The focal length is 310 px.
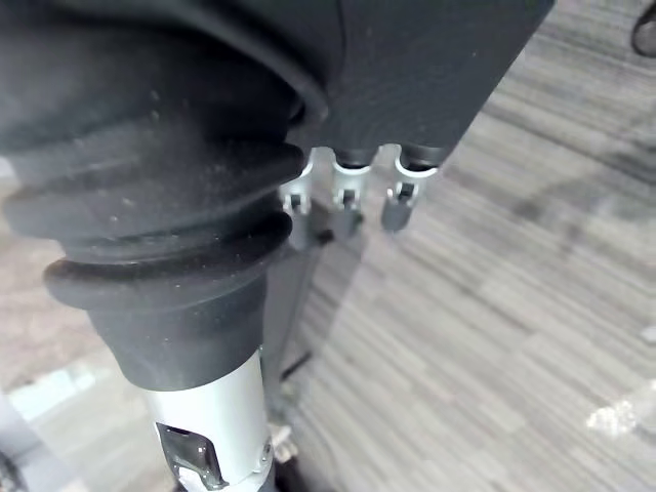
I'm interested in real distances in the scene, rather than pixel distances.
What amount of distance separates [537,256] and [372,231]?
38.8cm

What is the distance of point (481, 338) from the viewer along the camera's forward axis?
30.33 inches

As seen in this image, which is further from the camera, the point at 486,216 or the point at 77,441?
the point at 486,216

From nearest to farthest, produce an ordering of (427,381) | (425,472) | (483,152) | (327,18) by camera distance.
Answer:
1. (327,18)
2. (483,152)
3. (427,381)
4. (425,472)

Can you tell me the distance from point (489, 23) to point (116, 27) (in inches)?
2.28

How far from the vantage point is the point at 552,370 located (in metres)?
0.679

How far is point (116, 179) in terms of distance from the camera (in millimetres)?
44

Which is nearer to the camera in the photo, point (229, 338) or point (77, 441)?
point (229, 338)

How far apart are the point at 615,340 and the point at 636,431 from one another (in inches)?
8.30

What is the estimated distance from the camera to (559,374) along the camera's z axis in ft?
2.210

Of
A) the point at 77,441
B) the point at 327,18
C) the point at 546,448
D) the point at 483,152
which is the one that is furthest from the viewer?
the point at 546,448

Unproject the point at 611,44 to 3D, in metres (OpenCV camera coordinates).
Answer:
(0.415, -0.305, 0.427)

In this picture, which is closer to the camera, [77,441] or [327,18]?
[327,18]

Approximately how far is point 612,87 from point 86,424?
3.104ft

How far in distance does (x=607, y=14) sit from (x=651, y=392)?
649 millimetres

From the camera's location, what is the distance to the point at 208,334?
0.205 feet

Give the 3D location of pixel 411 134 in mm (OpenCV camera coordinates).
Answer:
(26, -35, 87)

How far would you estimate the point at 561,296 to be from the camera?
612 mm

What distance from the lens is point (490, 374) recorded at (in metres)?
0.794

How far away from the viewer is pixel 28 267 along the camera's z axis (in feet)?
1.517

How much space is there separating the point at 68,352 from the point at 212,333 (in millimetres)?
464

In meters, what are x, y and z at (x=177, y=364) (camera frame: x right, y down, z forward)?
(-0.029, 0.022, 0.063)

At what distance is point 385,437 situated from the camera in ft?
4.065
